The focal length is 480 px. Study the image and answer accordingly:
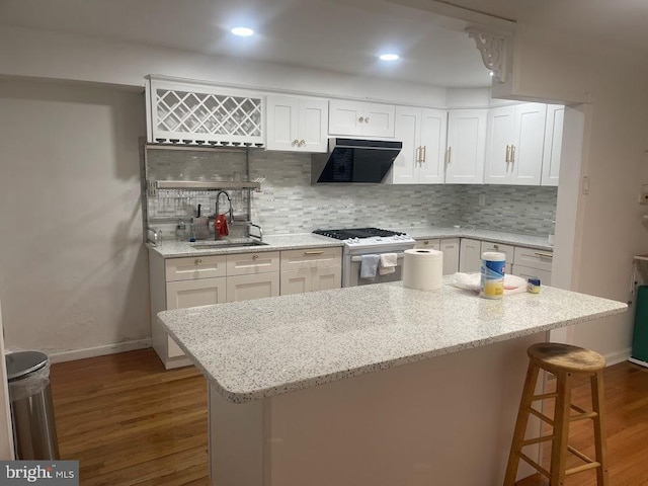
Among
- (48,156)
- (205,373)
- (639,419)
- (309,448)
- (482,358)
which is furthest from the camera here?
(48,156)

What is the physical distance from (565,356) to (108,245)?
128 inches

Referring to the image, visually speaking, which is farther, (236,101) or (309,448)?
(236,101)

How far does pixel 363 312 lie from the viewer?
1922 millimetres

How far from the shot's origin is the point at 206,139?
3.64 metres

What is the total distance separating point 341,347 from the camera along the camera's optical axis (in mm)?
1532

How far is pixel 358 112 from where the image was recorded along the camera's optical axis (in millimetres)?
4301

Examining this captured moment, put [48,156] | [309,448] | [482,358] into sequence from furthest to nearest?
[48,156] → [482,358] → [309,448]

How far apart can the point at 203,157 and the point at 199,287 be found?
44.3 inches

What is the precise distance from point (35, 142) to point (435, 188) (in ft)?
12.5

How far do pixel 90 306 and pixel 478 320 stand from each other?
3090 mm

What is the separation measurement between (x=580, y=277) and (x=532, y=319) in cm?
190

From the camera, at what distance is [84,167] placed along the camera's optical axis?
3.60 meters

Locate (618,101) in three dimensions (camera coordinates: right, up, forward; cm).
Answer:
(208, 100, 340)

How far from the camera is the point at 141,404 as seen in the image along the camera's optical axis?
3.02 metres

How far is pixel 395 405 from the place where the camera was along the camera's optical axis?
1819 millimetres

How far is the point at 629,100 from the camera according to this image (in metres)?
3.46

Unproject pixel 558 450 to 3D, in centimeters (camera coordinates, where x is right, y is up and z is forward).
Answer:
(94, -83, 193)

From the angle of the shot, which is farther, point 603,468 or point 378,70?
point 378,70

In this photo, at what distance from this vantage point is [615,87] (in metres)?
3.36

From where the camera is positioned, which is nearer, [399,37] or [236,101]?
[399,37]

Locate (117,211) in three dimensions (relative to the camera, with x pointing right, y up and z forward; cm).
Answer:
(-161, 25, 376)

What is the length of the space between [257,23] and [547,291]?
7.15 ft
